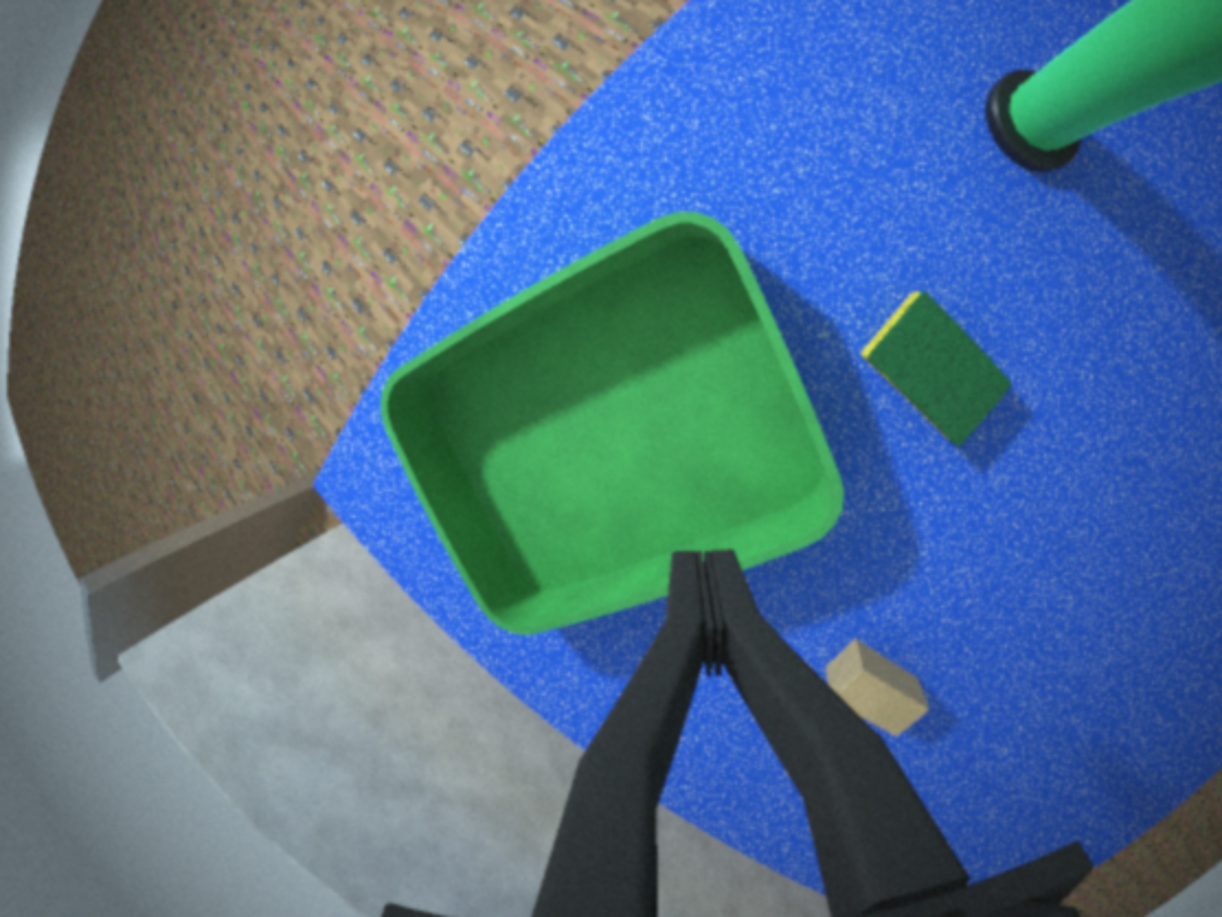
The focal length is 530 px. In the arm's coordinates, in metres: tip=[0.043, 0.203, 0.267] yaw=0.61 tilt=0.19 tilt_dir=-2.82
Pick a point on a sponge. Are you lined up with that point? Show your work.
Sponge: pixel (937, 367)
Going straight down, the gripper lands at: (740, 395)
Offset right in the image ≈ 0.150 m
Offset up in the image ≈ 0.028 m
Image right, in the arm's axes = (cos(yaw), sin(yaw)) = (cos(0.61), sin(0.61)) = (0.820, 0.573)
Image up, in the arm's axes = (-sin(yaw), cos(yaw)) = (-0.573, 0.820)
Move = offset right × image right + offset up × image up = 0.150 × (0.820, 0.573) + 0.028 × (-0.573, 0.820) = (0.107, 0.109) m
Target = tip + move = (0.043, 0.203) + (0.107, 0.109) = (0.150, 0.312) m
Length of the move = √(0.107² + 0.109²) = 0.153 m
Lined up (within 0.02 m)? 0.153 ≥ 0.02, so no
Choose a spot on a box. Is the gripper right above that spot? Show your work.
Box: pixel (876, 687)
Going straight down, the gripper lands at: (740, 395)
Offset right in the image ≈ 0.129 m
Offset up in the image ≈ -0.248 m
Image right, in the arm's axes = (cos(yaw), sin(yaw)) = (cos(0.61), sin(0.61)) = (0.820, 0.573)
Image up, in the arm's axes = (-sin(yaw), cos(yaw)) = (-0.573, 0.820)
Move = offset right × image right + offset up × image up = 0.129 × (0.820, 0.573) + (-0.248) × (-0.573, 0.820) = (0.248, -0.129) m
Target = tip + move = (0.043, 0.203) + (0.248, -0.129) = (0.291, 0.074) m
Length of the move = √(0.248² + (-0.129)²) = 0.280 m
Lined up (within 0.02 m)? 0.280 ≥ 0.02, so no
